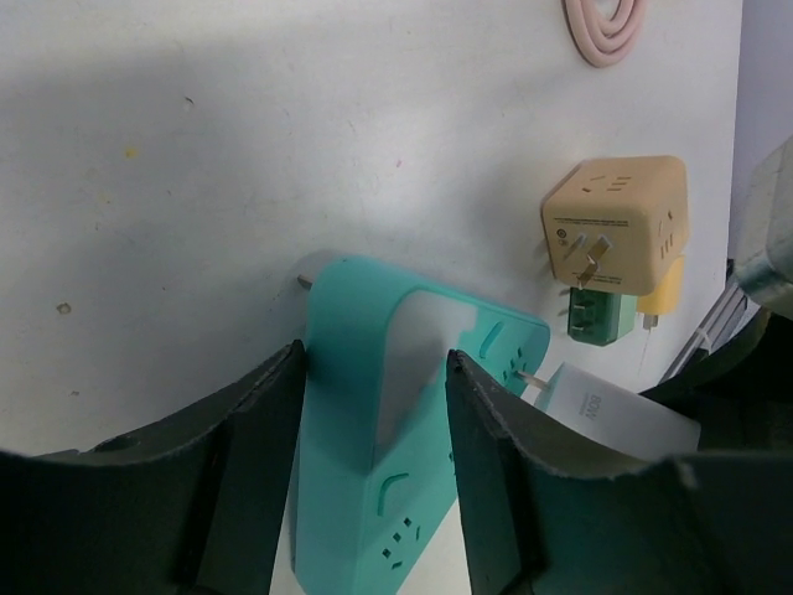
The green plug located at x=601, y=316 vs the teal power strip located at x=376, y=482, closer to tool tip? Reply in plain English.
closer: the teal power strip
